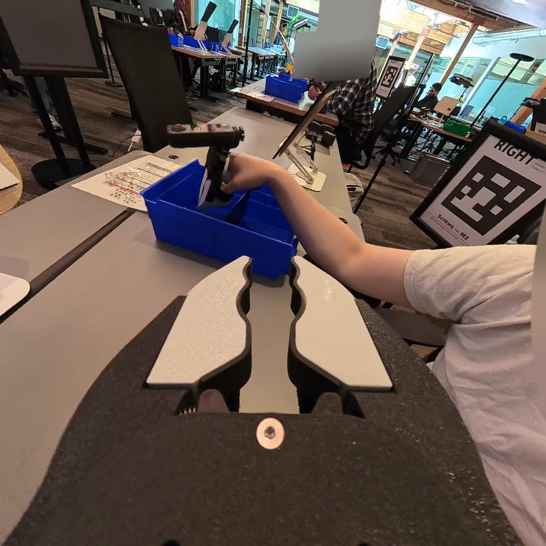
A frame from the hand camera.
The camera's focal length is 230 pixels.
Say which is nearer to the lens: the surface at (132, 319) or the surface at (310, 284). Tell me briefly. Going with the surface at (310, 284).
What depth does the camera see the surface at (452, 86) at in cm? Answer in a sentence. The depth is 466.4 centimeters.
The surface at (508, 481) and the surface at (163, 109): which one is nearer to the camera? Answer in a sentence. The surface at (508, 481) is closest.
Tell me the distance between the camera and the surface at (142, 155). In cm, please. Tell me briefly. Depth: 71.3 centimeters.
